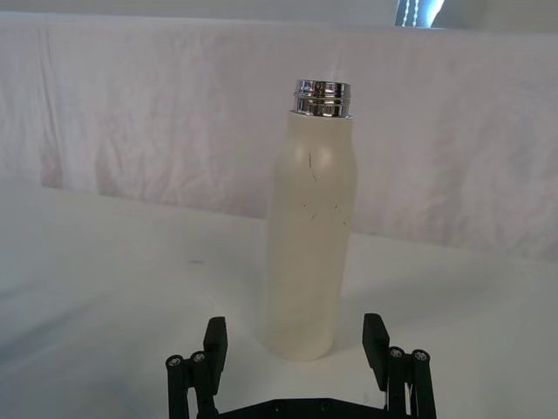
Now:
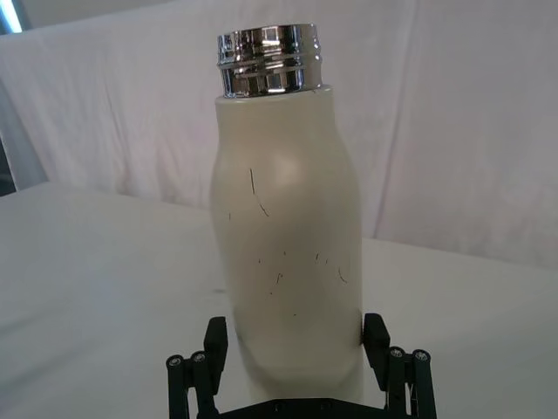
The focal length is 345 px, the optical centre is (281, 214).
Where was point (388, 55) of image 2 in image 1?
hidden
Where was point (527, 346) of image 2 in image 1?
[409, 285]
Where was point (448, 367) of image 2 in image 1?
[367, 299]
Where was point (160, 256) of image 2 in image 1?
[125, 240]
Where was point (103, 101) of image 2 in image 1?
[39, 95]
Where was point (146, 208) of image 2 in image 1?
[89, 202]
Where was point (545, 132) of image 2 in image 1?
[415, 154]
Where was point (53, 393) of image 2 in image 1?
[76, 337]
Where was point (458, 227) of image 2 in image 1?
[362, 219]
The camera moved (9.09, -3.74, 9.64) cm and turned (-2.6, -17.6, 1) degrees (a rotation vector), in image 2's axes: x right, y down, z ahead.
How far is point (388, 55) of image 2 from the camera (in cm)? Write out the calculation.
Same point in image 1: hidden, so can't triangulate
Estimated depth ~ 38.9 cm
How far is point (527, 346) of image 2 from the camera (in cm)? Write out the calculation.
Same point in image 1: (409, 285)
Lens distortion: small
With the camera's turn undone = (409, 285) rotated by (2.6, 17.6, -1) degrees = (550, 277)
Disparity in y = 277 - 346 = -69 px
Pixels from centre = 277 - 214 = 63 px
Depth = (focal length * move down - pixels from centre * move ahead) / disparity = (345 * (-3.74) - 63 * 9.64) / (-69) = (-1290.3 - 607.32) / (-69) = -1897.62 / (-69) = 27.5 cm
